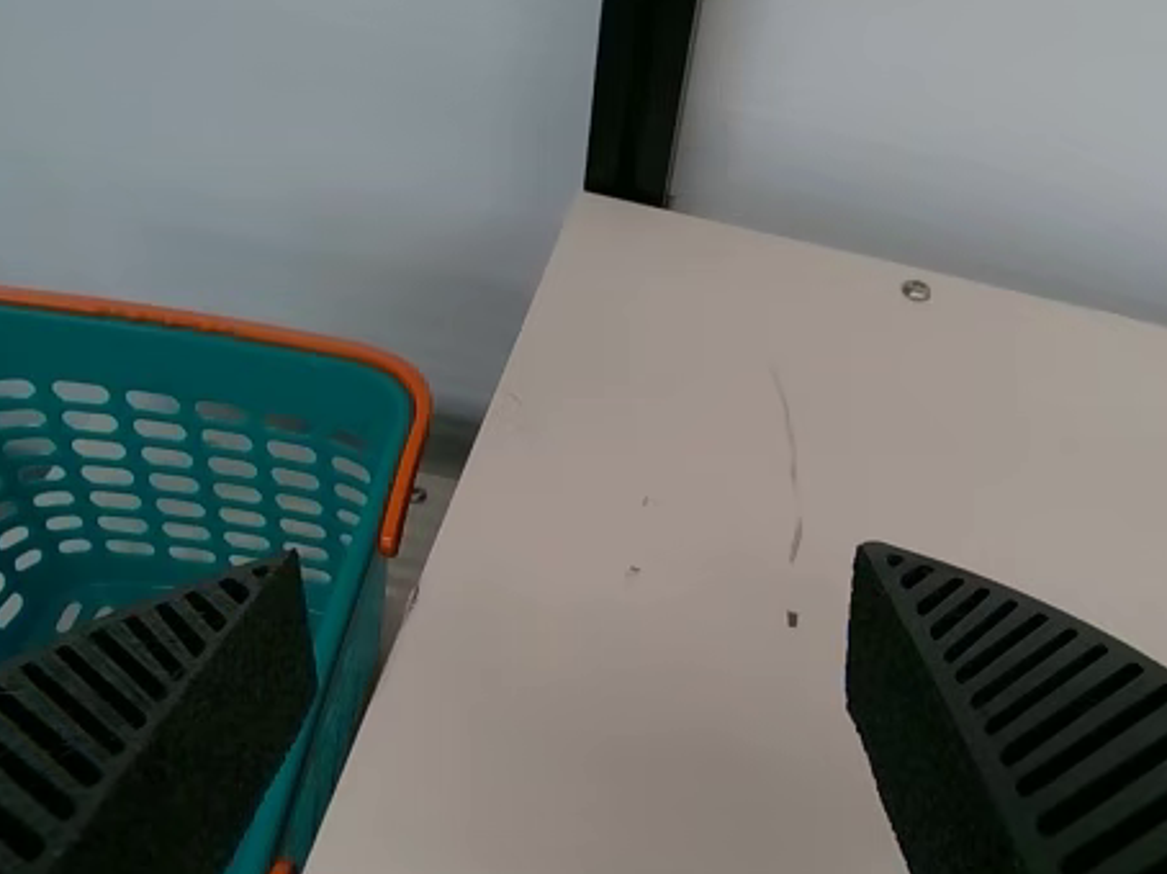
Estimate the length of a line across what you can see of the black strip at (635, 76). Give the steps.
Real size ≈ 3.9 cm
Endpoints: (598, 71), (685, 84)
Apparent size = sqrt((685 - 598)^2 + (84 - 71)^2) = 88 px
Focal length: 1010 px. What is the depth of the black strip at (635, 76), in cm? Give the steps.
Depth = focal length * real size / apparent size = 1010 * 3.9 / 88 = 44.8 cm
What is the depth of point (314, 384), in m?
0.474
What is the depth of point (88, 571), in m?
0.573
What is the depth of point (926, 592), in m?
0.111
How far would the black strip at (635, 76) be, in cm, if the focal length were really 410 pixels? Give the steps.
Depth = focal length * real size / apparent size = 410 * 3.9 / 88 = 18.2 cm
